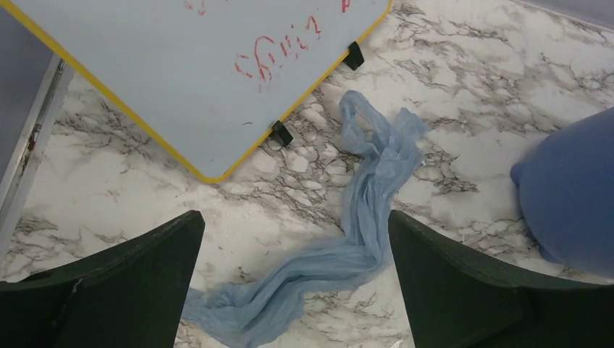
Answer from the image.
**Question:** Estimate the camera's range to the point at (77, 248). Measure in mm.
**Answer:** 343 mm.

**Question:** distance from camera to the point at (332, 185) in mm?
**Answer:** 404 mm.

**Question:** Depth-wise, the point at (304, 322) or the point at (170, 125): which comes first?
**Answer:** The point at (170, 125).

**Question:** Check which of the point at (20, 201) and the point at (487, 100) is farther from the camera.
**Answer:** The point at (487, 100).

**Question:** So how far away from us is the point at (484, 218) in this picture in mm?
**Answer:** 433 mm.

